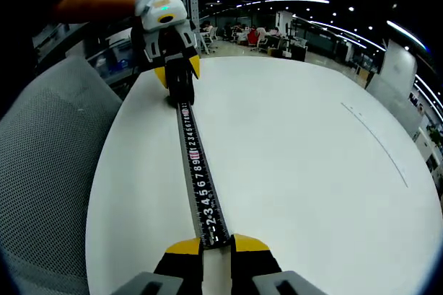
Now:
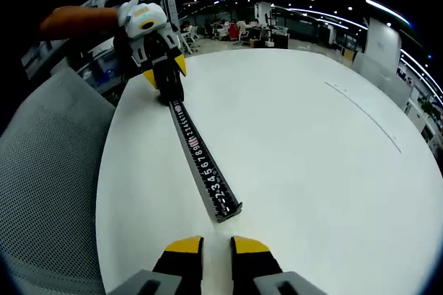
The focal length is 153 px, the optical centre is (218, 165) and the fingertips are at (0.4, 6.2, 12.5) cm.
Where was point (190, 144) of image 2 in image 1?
[191, 156]
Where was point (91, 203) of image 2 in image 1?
[85, 198]
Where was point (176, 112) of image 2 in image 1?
[183, 115]
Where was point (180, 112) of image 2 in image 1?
[186, 117]
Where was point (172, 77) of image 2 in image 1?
[184, 78]
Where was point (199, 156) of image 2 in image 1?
[197, 173]
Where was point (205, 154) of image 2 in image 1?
[204, 172]
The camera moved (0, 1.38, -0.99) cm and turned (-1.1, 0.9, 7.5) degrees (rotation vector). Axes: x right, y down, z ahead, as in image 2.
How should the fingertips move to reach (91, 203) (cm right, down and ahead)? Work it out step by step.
In image 1: (85, 198)
Lens distortion: too large to triangulate
Depth ≈ 17.5 cm
Right of the camera ≈ -20.1 cm
Down from the camera ≈ 6.1 cm
From the fingertips = (right, down, depth) - fingertips = (-20.1, 6.1, 17.5) - (0.4, 6.2, 12.5) = (-20.5, -0.1, 5.0) cm
Would the fingertips close on that exact spot? no
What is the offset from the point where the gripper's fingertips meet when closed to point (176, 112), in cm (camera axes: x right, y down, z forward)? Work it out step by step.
In image 1: (183, 115)
Lens distortion: small
Corrected for the turn = (183, 115) rotated by (1.1, -0.9, -7.5) degrees = (174, 117)
Disparity in y = 117 - 112 = 5 px, too small to triangulate
Depth ≈ 23.7 cm
Right of the camera ≈ -7.0 cm
Down from the camera ≈ -8.9 cm
From the fingertips = (right, down, depth) - fingertips = (-7.0, -8.9, 23.7) - (0.4, 6.2, 12.5) = (-7.4, -15.1, 11.2) cm
Would the fingertips close on that exact spot? no
